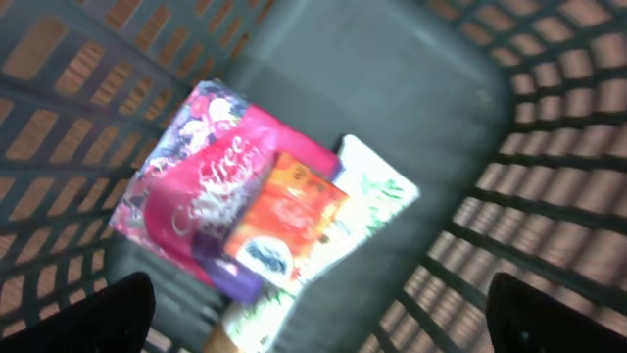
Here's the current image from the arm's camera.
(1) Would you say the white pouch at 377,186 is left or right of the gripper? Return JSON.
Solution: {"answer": "right"}
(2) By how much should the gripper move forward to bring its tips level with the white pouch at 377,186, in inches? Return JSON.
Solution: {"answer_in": 6}
